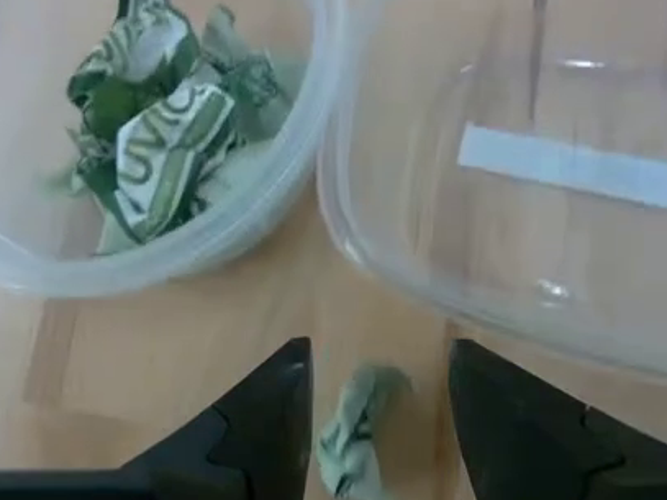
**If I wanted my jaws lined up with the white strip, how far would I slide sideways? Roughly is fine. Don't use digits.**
right by nine centimetres

